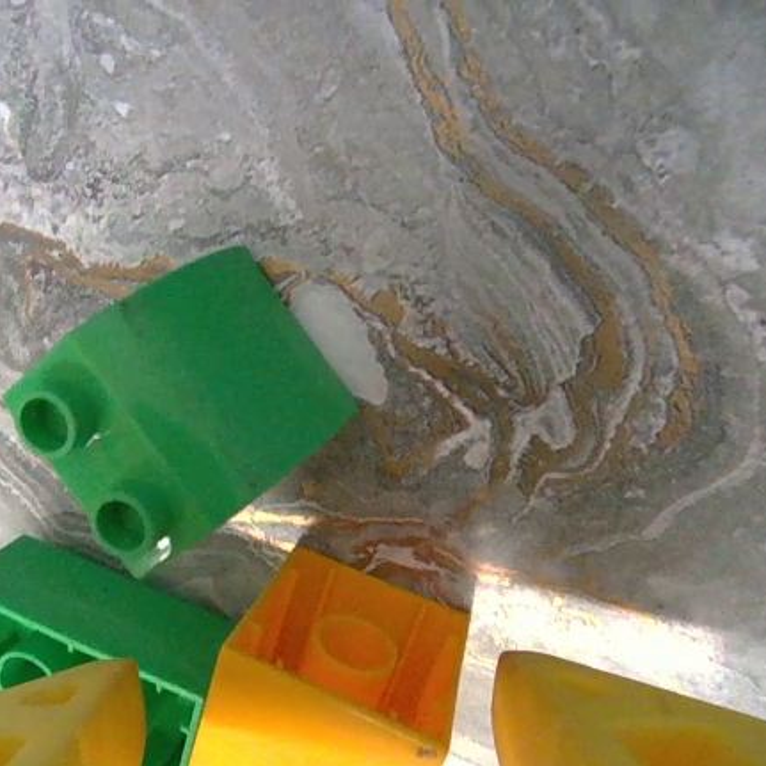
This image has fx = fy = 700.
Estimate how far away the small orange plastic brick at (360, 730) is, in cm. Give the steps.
Physical size ≈ 3.1 cm
Edges: (211, 689), (444, 753)
Size in the image = √((444 - 211)² + (753 - 689)²) = 242 px
Distance = focal length × physical size / size in the image = 700 × 3.1 / 242 = 9.0 cm
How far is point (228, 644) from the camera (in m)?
0.091
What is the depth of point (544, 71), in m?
0.088
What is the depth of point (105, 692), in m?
0.080
